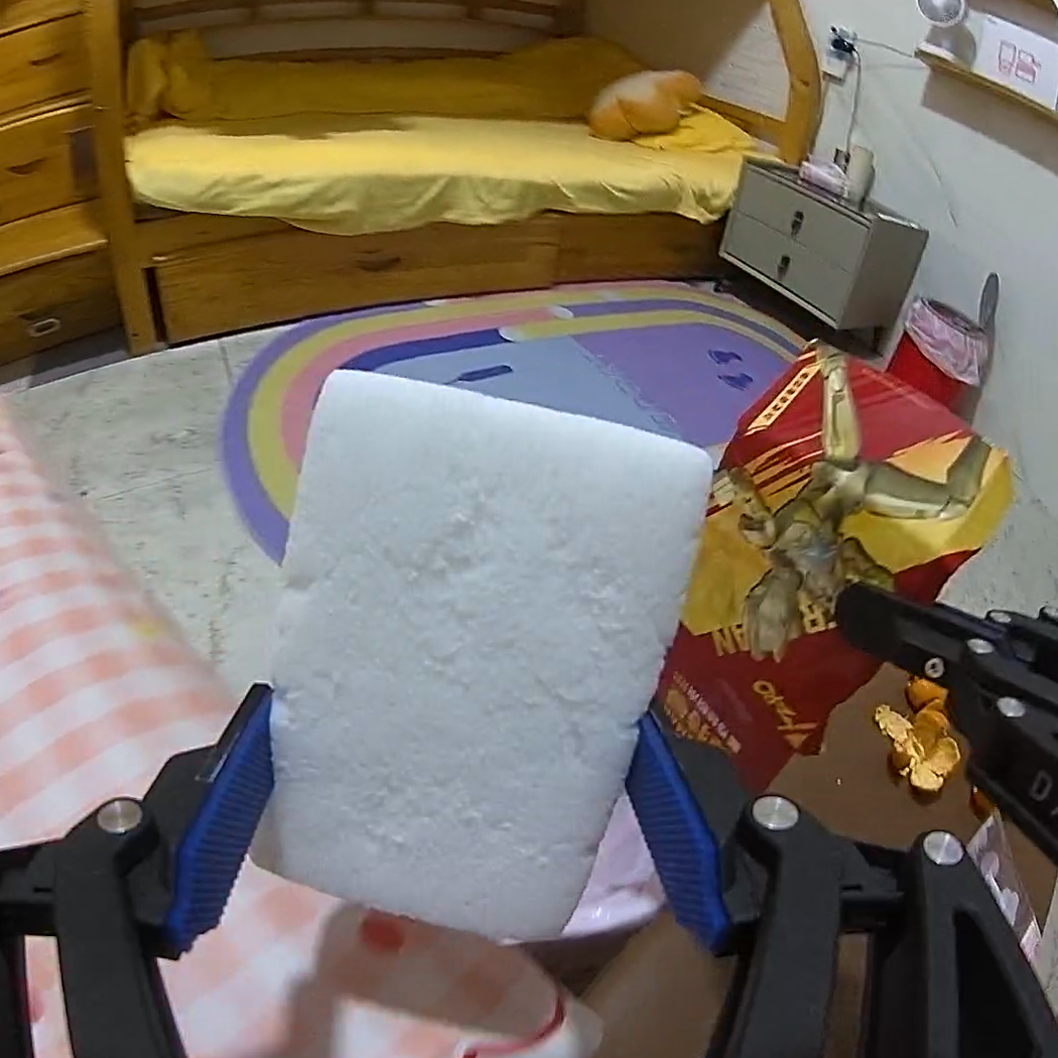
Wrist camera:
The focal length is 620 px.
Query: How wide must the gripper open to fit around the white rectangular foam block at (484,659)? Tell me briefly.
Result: 6.5 centimetres, roughly.
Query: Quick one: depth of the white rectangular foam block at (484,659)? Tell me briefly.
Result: Around 10.0 centimetres.
